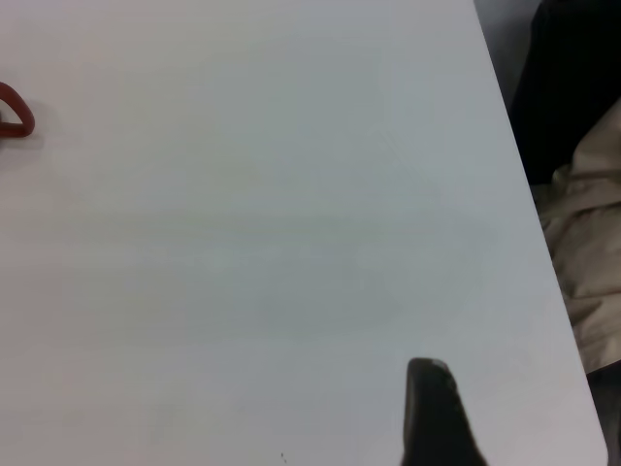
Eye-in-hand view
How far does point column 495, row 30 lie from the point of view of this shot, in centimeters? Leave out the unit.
95.6
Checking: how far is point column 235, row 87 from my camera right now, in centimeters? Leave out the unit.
58.5
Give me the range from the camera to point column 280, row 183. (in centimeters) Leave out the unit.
53.2
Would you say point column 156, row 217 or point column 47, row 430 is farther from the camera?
point column 156, row 217
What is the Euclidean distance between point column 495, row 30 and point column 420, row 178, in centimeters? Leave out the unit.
53.2
